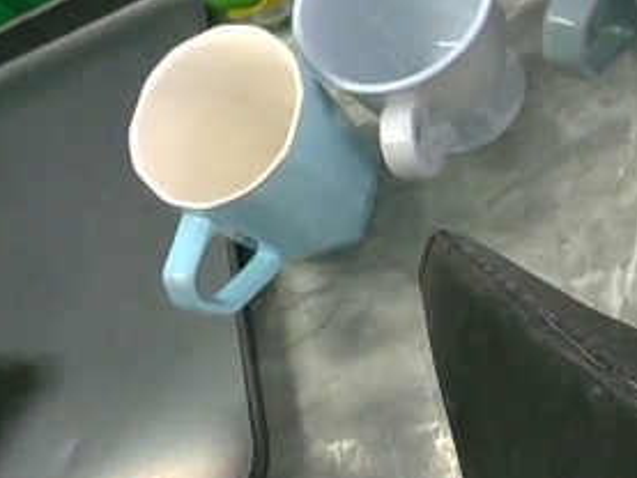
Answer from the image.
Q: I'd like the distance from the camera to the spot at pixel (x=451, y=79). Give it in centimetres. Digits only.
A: 36.3
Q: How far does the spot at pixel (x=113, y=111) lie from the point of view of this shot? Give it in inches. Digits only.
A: 21.4
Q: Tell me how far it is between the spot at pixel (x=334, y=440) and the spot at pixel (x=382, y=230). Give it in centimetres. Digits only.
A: 10.0
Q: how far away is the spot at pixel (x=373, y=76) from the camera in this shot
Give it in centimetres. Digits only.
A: 41.6
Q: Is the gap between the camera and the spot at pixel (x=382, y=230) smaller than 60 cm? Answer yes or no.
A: yes
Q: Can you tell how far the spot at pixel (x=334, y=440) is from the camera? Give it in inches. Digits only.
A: 16.8
